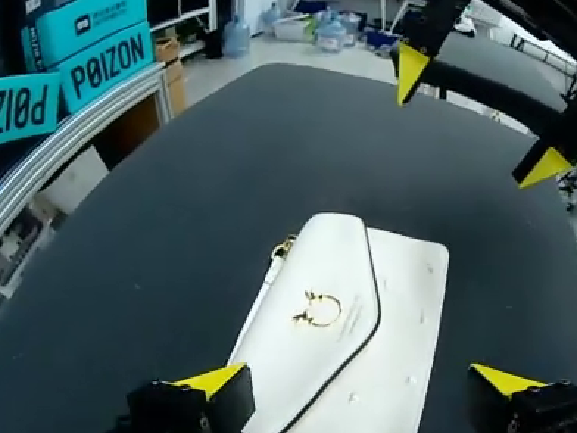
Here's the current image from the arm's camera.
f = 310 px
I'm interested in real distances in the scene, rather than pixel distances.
the point at (495, 27) → the point at (99, 240) length: 179.2 inches
depth reading for the point at (175, 329): 10.5 inches
camera-to-point at (501, 317) distance: 10.1 inches
estimated depth of the point at (495, 27): 112.9 inches
depth at the point at (99, 240): 13.7 inches
the point at (248, 44) camera range: 128.1 inches
